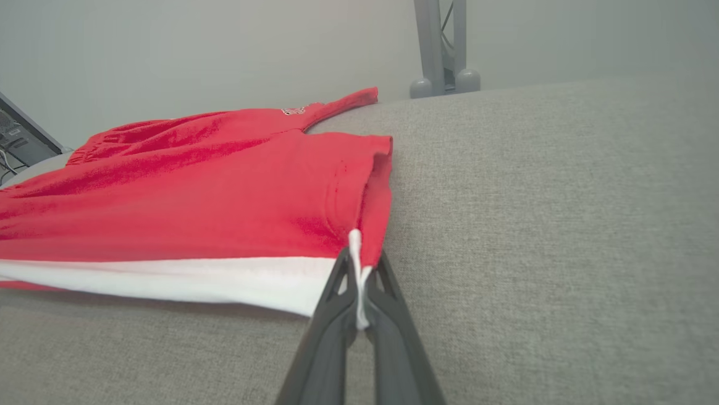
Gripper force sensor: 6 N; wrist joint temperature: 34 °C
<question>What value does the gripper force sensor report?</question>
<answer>It reports 6 N.</answer>
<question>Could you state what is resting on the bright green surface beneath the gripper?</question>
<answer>The surface is grey, not green; a red and white garment rests on it.</answer>
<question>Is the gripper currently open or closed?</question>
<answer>The gripper appears to be closed, with its tips pinching the edge of some fabric.</answer>
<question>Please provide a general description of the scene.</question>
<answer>A red garment with a white band lies across a grey textured surface, and a dark two-fingered gripper holds one corner of it. Behind the surface is a pale wall or panel, with grey upright parts at the top and a grey object with wires at the left edge.</answer>
<question>Which is farther out, pixel (420, 221) or pixel (409, 122)?</question>
<answer>Farther: pixel (409, 122)</answer>
<question>how far is it pixel (86, 369) to the spot at (430, 38)
I need it in inches.</question>
<answer>It's about 21.6 inches.</answer>
<question>What depth does the camera see the spot at (430, 38) at? I need it in inches.</question>
<answer>The spot at (430, 38) sits about 19.3 inches away.</answer>
<question>What's nearer the camera in this picture, pixel (614, 377) or pixel (86, 369)?</question>
<answer>Pixel (614, 377) is closer.</answer>
